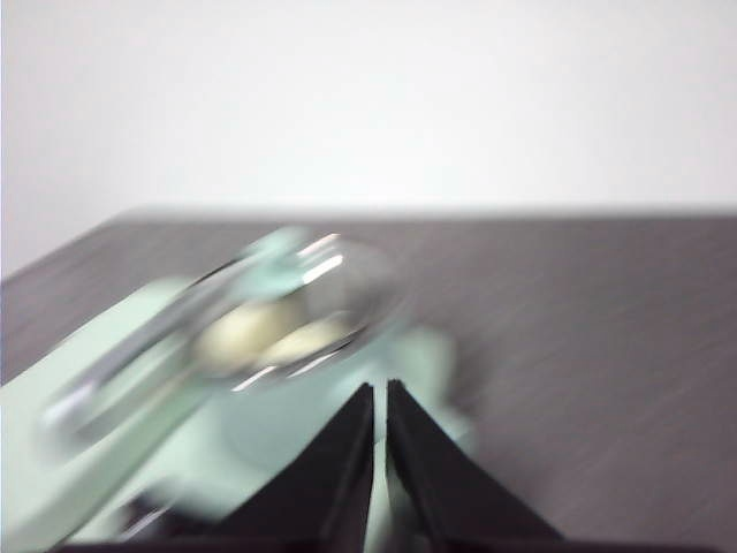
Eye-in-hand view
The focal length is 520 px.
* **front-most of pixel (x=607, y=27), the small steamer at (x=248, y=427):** The small steamer at (x=248, y=427)
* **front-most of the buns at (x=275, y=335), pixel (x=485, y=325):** The buns at (x=275, y=335)
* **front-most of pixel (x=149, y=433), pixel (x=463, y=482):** Pixel (x=463, y=482)
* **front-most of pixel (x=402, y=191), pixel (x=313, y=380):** Pixel (x=313, y=380)
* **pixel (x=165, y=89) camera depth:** 87cm
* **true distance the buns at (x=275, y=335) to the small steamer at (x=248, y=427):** 8cm
